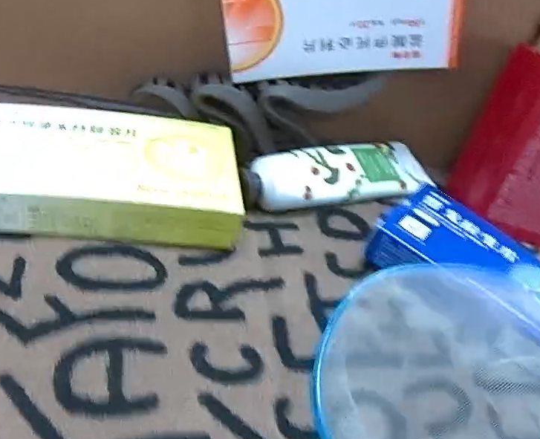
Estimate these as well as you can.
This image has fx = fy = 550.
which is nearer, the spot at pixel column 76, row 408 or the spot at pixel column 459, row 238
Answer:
the spot at pixel column 76, row 408
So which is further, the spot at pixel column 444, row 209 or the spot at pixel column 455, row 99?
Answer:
the spot at pixel column 455, row 99
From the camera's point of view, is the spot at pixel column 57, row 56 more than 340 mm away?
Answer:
no
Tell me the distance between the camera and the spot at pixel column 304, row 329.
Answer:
201 mm
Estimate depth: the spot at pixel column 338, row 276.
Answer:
229 mm
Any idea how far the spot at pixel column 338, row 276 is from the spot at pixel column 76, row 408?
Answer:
121 mm
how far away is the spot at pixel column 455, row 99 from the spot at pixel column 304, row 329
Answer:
168 mm
